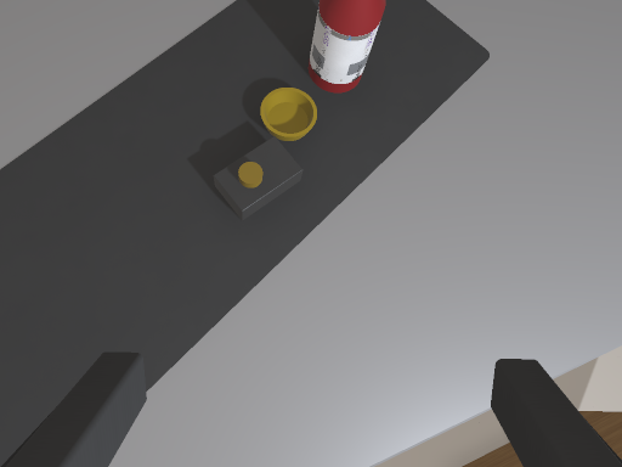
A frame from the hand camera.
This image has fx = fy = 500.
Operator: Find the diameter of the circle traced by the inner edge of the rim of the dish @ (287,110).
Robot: 5 cm.
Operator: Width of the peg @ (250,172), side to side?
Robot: 2 cm.
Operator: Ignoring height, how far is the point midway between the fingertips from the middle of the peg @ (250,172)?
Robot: 18 cm.
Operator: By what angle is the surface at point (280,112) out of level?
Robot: 1 deg.
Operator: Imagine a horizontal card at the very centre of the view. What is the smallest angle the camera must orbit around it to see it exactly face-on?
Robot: 20 deg.
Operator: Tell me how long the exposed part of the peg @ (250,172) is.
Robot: 1 cm.
